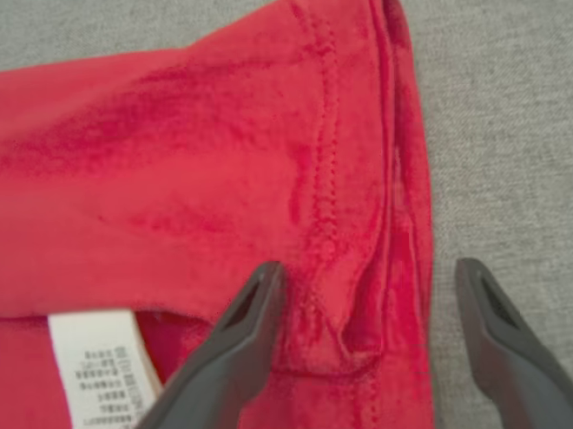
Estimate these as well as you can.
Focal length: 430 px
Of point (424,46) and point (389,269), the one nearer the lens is point (389,269).
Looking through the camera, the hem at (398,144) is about 11.2 centimeters away.
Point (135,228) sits 12.9 centimeters from the camera.
